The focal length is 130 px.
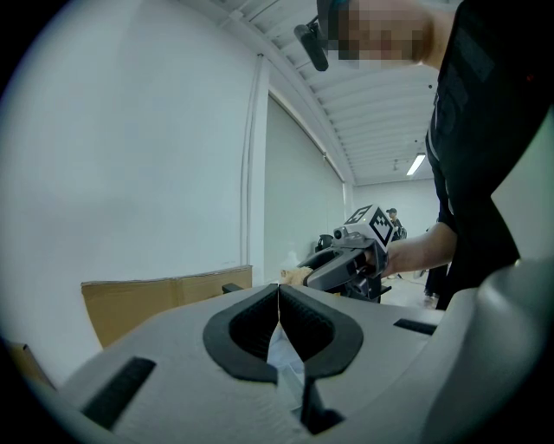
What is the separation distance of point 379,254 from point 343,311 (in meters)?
0.165

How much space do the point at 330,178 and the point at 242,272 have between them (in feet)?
9.325

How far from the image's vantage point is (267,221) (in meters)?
1.112

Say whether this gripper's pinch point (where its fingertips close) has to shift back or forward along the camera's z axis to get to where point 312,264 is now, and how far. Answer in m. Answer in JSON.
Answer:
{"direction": "forward", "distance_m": 0.124}

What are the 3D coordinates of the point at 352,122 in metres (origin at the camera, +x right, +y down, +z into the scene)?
(1.513, -1.946, 1.998)

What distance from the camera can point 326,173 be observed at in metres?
2.564

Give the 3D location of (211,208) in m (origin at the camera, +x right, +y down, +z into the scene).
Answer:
(-0.250, -0.048, 0.473)

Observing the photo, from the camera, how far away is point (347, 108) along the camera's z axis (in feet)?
5.613

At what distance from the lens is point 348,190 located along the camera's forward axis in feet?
11.955

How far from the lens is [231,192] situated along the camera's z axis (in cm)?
55.1

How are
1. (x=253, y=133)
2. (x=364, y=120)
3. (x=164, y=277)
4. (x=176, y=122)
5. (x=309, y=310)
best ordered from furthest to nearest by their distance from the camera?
(x=364, y=120) > (x=253, y=133) > (x=176, y=122) > (x=164, y=277) > (x=309, y=310)

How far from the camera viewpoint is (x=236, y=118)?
1.913 feet

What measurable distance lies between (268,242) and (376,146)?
3.469 m

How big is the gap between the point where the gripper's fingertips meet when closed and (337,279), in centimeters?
9.9

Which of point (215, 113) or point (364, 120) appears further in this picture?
point (364, 120)

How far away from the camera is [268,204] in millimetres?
1148

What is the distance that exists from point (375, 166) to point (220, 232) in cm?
449.5

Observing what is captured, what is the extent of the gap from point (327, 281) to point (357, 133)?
3327 mm

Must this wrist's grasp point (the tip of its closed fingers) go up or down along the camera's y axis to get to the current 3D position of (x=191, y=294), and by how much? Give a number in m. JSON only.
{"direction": "down", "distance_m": 0.191}

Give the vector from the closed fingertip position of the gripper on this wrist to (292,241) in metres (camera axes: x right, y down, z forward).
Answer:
(0.163, 0.167, 1.271)

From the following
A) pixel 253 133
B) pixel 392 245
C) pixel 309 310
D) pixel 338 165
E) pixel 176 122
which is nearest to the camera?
pixel 309 310

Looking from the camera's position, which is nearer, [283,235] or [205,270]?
[205,270]

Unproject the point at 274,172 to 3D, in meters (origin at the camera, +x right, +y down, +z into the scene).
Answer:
(-0.014, -0.489, 1.258)

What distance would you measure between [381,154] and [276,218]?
354.8 centimetres

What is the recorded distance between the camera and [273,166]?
1247 mm

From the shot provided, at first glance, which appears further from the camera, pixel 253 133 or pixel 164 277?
pixel 253 133

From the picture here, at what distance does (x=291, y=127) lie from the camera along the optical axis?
5.471 feet
